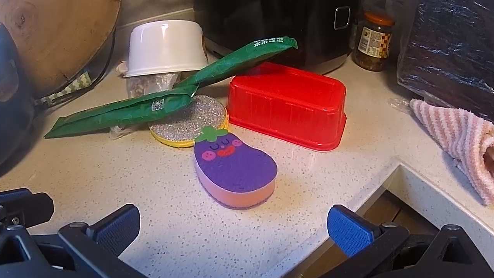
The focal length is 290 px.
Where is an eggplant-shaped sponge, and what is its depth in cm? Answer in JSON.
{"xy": [234, 172], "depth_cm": 29.9}
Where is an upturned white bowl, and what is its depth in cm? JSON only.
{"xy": [165, 48], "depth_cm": 40.1}
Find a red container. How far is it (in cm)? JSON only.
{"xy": [288, 108], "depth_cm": 36.5}
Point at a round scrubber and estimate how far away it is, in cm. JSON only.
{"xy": [189, 120], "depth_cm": 39.5}
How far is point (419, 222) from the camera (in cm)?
36.1
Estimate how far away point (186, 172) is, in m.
0.35
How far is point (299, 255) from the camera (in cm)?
25.7
